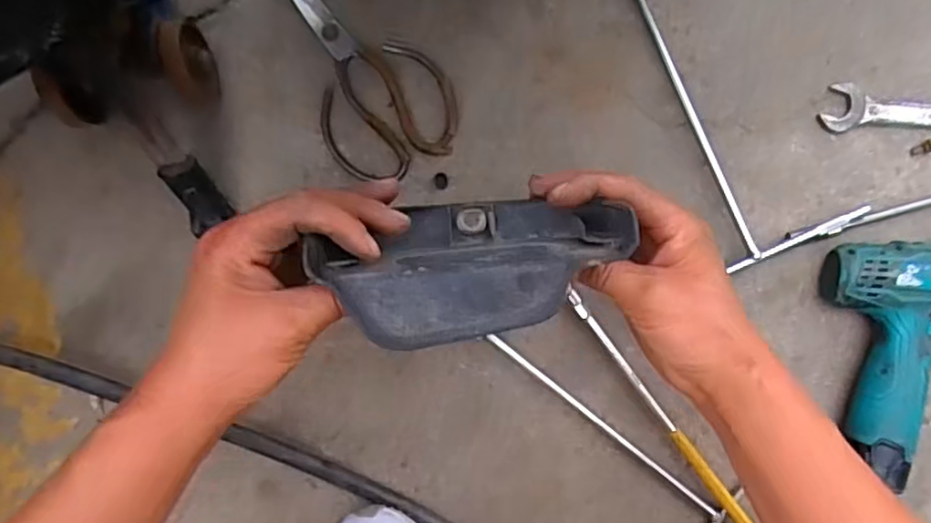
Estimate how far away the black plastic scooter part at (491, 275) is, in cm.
34.3
